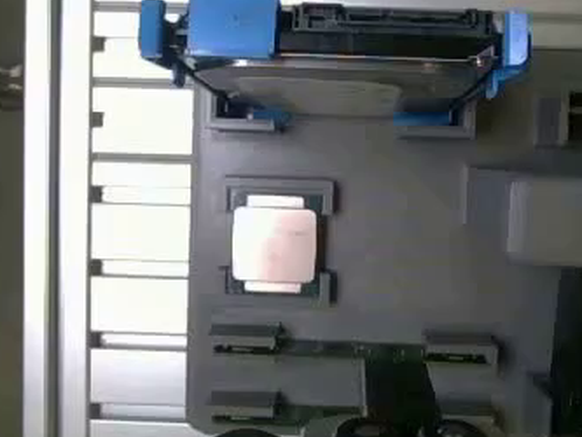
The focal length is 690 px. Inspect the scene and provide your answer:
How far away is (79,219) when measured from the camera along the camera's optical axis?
1.253 ft

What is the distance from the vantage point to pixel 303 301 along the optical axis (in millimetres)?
354

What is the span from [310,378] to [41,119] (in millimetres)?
201

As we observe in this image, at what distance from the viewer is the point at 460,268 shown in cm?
35.4

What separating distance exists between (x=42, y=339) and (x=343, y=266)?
0.561 feet

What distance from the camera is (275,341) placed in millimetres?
349

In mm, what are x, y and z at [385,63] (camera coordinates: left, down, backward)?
(-29, -47, -208)

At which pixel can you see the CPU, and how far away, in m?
(277,247), 0.349 m

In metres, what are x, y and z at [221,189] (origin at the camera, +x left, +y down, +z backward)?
(0.035, -0.015, -0.353)

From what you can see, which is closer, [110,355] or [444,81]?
[444,81]

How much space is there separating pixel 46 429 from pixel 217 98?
0.212 meters

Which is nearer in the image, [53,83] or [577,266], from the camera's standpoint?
[577,266]

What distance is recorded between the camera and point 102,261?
38.6 centimetres

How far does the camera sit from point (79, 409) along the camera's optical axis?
39.2 cm

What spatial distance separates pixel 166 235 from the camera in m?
0.378

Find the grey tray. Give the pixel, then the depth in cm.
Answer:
(408, 261), 35.7 cm

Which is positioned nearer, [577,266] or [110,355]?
[577,266]

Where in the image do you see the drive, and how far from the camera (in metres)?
(338, 51), 0.206 metres

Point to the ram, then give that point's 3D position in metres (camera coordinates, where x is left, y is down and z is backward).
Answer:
(341, 348), at (-0.027, 0.068, -0.363)

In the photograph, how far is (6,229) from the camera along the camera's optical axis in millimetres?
1271

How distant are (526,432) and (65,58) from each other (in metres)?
0.317
